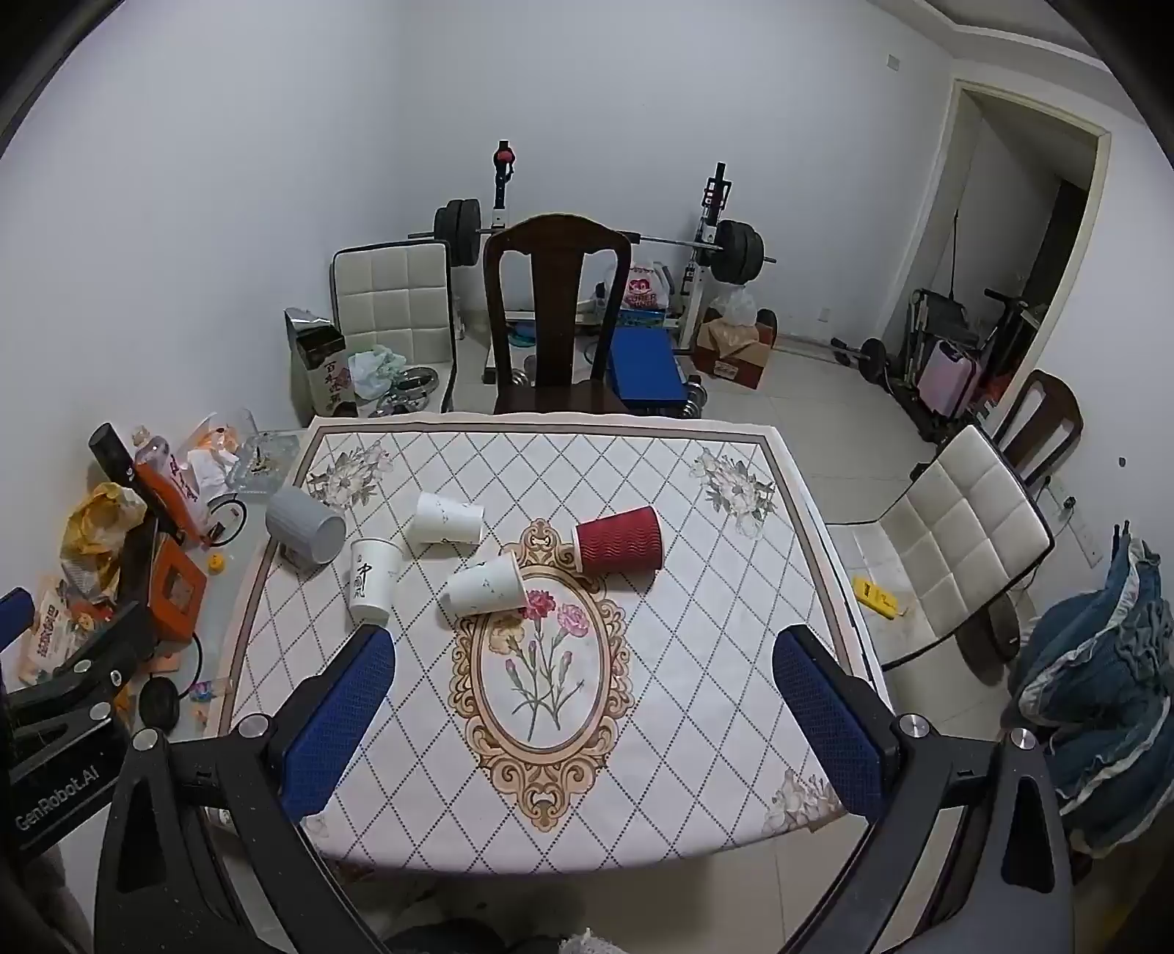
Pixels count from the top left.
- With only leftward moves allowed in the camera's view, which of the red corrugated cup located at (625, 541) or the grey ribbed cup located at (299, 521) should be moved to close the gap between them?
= the red corrugated cup
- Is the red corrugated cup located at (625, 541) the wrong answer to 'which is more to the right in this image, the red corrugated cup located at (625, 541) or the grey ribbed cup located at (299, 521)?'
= no
